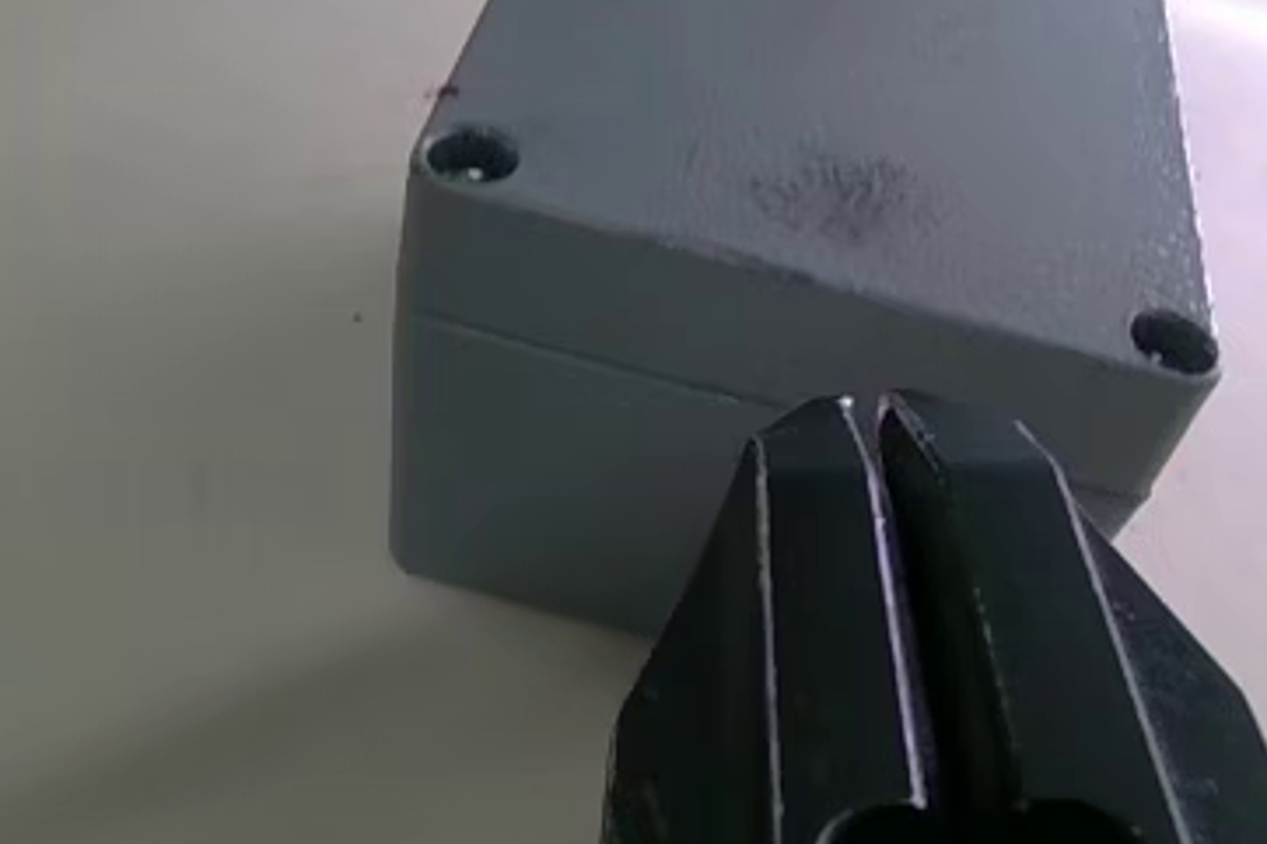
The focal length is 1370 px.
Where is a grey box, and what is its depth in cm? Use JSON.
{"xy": [799, 124], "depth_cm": 11.8}
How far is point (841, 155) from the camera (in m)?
0.116
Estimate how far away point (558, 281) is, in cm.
10.9
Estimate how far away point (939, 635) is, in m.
0.074
